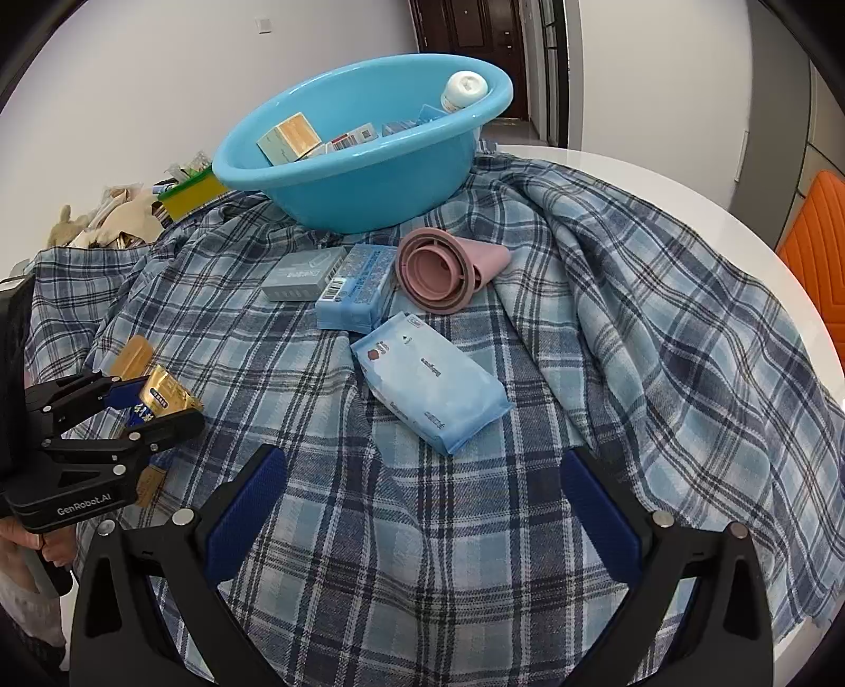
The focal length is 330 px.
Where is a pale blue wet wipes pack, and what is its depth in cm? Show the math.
Position in the image: (418, 373)
Edge pixels: (396, 416), (457, 347)
Size in the image = sqrt((457 - 396)^2 + (416 - 347)^2) = 92 px
Actual size: about 4.7 cm
Depth = focal length * actual size / size in the image = 330 * 4.7 / 92 = 16.9 cm
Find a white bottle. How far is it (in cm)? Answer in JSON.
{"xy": [465, 86], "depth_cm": 22.4}
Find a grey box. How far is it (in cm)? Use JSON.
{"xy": [300, 275], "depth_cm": 23.4}
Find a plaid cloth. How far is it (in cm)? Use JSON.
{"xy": [397, 564], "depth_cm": 11.3}
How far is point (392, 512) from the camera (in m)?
0.126
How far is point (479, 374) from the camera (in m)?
0.157
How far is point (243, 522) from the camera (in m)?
0.070
